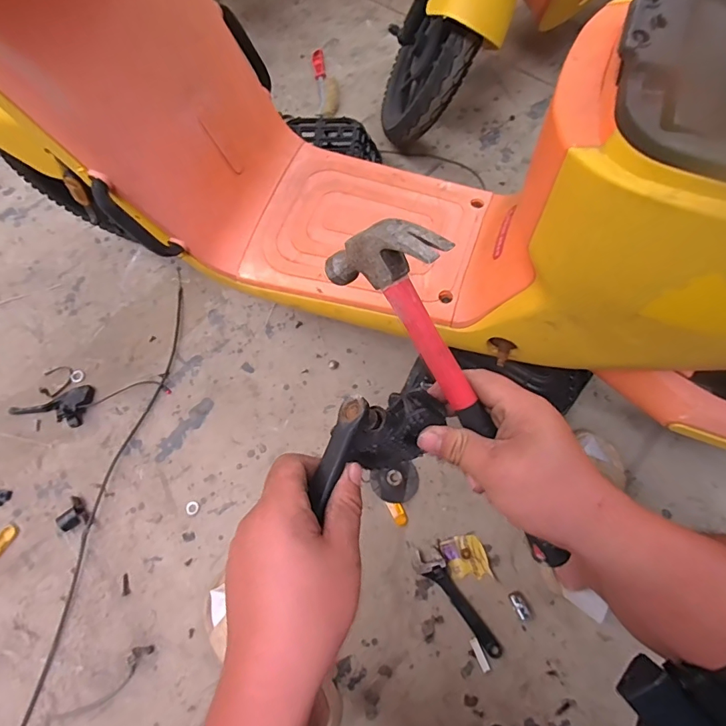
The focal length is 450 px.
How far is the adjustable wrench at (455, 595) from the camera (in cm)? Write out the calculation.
Edges: (415, 549), (502, 652)
Physical span across the line of sight ~ 22.9 cm
Apparent span = sqrt((502 - 415)**2 + (652 - 549)**2) = 135 px
Distance from the camera = focal length * physical span / apparent span = 450 * 22.9 / 135 = 76.3 cm
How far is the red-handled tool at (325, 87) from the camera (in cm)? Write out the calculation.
Edges: (321, 48), (329, 116)
Physical span across the line of sight ~ 19.2 cm
Apparent span = sqrt((329 - 321)**2 + (116 - 48)**2) = 68 px
Distance from the camera = focal length * physical span / apparent span = 450 * 19.2 / 68 = 127.1 cm
